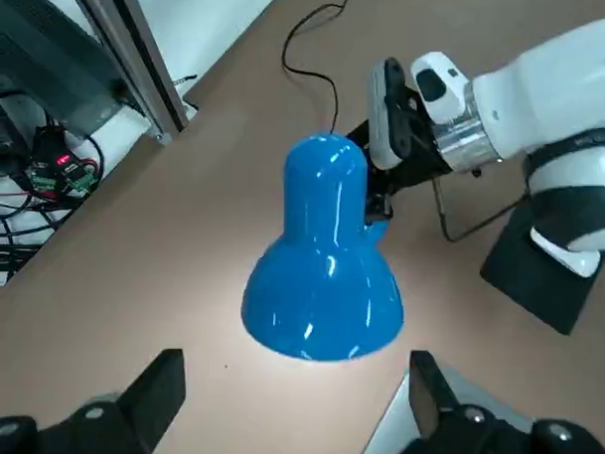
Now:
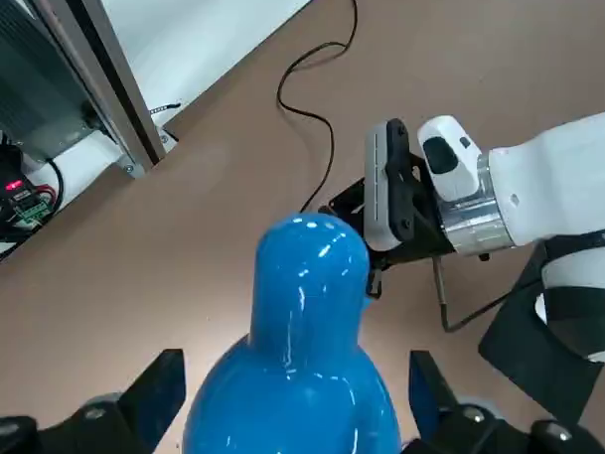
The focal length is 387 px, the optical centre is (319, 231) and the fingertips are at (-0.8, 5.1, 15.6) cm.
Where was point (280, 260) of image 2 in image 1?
[302, 166]
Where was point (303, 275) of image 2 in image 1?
[320, 175]
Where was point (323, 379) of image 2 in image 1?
[341, 253]
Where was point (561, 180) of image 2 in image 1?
[532, 91]
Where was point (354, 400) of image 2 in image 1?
[365, 271]
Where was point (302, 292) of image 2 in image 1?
[320, 188]
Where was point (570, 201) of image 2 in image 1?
[541, 109]
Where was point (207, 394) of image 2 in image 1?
[255, 279]
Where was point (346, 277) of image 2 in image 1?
[350, 175]
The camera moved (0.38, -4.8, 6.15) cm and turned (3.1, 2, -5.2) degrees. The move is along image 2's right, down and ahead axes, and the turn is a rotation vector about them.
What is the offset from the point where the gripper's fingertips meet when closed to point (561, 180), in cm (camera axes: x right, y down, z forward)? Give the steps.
Same point in image 1: (532, 91)
Lens distortion: small
With the camera's turn undone = (532, 91) rotated by (-3.1, -2, 5.2) degrees = (522, 135)
Disparity in y = 135 - 180 = -45 px
Pixels from centre = 135 - 231 = -96 px
Depth = (focal length * move down - pixels from centre * move ahead) / disparity = (387 * (-4.8) - (-96) * 6.15) / (-45) = (-1857.6 - (-590.4)) / (-45) = -1267.2 / (-45) = 28.2 cm
Right of the camera: about 17.9 cm
Down from the camera: about -3.7 cm
Offset = (right, down, depth) - fingertips = (17.9, -3.7, 28.2) - (-0.8, 5.1, 15.6) = (18.7, -8.8, 12.6) cm
Between the fingers? no
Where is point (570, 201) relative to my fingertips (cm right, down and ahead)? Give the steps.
Same point in image 1: (541, 109)
Lens distortion: small
With the camera's turn undone = (541, 109) rotated by (-3.1, -2, 5.2) degrees = (529, 153)
Disparity in y = 153 - 201 = -48 px
Pixels from centre = 153 - 231 = -78 px
Depth = (focal length * move down - pixels from centre * move ahead) / disparity = (387 * (-4.8) - (-78) * 6.15) / (-48) = (-1857.6 - (-479.7)) / (-48) = -1377.9 / (-48) = 28.7 cm
Right of the camera: about 18.8 cm
Down from the camera: about -2.3 cm
Offset = (right, down, depth) - fingertips = (18.8, -2.3, 28.7) - (-0.8, 5.1, 15.6) = (19.6, -7.4, 13.1) cm
Between the fingers? no
